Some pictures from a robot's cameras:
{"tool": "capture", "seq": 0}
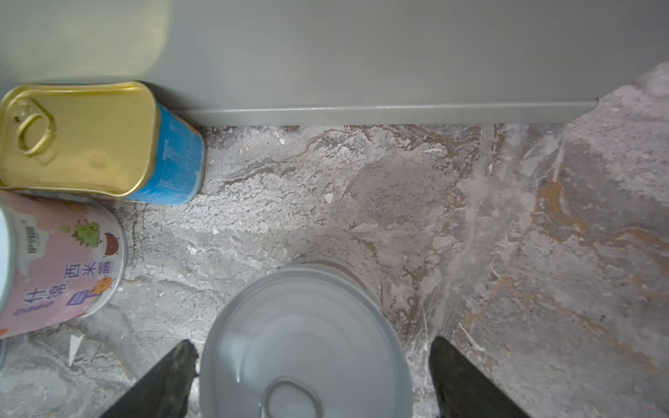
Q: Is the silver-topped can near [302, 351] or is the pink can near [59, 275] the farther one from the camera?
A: Of the silver-topped can near [302, 351] and the pink can near [59, 275], the one farther from the camera is the pink can.
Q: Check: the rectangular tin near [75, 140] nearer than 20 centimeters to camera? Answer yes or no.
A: yes
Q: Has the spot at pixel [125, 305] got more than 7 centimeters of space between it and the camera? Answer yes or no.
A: yes
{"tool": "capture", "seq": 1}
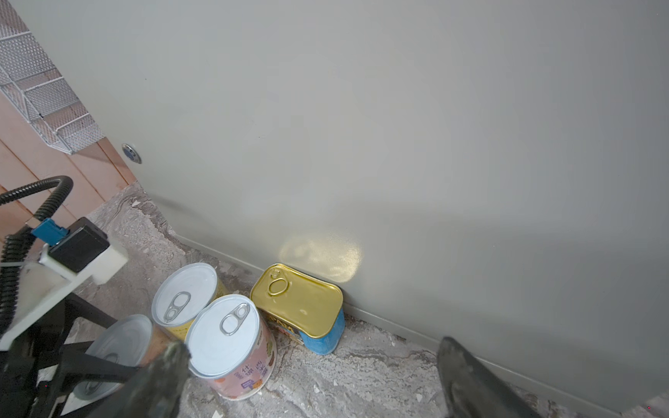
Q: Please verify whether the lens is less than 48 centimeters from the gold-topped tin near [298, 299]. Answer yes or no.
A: yes
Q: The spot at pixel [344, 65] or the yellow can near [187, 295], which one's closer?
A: From the camera's viewpoint, the closer of the yellow can near [187, 295] and the spot at pixel [344, 65] is the spot at pixel [344, 65].
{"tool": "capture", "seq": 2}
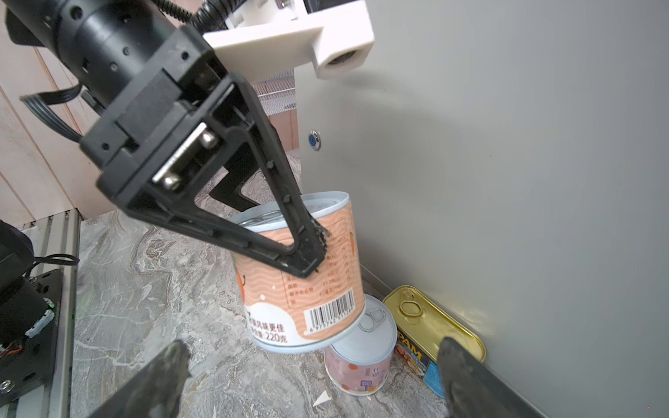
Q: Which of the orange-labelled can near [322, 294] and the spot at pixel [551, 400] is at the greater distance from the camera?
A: Between the orange-labelled can near [322, 294] and the spot at pixel [551, 400], the greater distance from the camera belongs to the spot at pixel [551, 400].
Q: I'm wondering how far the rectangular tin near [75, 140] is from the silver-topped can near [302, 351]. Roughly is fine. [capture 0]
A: The segment joining the silver-topped can near [302, 351] and the rectangular tin near [75, 140] has a length of 15 centimeters.
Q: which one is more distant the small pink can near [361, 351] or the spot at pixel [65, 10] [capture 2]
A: Out of the small pink can near [361, 351] and the spot at pixel [65, 10], the one further from the camera is the small pink can near [361, 351].
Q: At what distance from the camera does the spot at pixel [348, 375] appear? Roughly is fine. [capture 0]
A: The distance between the lens and the spot at pixel [348, 375] is 9 centimeters.
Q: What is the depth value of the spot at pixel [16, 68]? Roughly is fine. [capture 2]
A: The spot at pixel [16, 68] has a depth from the camera of 40 centimeters.
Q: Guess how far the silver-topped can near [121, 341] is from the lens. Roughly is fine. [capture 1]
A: In camera coordinates, the silver-topped can near [121, 341] has a depth of 24 centimeters.
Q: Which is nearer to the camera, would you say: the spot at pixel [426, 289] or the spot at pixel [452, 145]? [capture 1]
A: Of the spot at pixel [426, 289] and the spot at pixel [452, 145], the shallower in depth is the spot at pixel [452, 145].
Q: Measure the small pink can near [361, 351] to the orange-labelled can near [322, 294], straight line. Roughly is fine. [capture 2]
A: Going straight from the small pink can near [361, 351] to the orange-labelled can near [322, 294] covers 16 centimeters.
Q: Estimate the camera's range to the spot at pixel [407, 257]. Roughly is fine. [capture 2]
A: The spot at pixel [407, 257] has a depth from the camera of 32 centimeters.
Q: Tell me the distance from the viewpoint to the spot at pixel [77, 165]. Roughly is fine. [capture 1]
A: The photo places the spot at pixel [77, 165] at a depth of 55 centimeters.
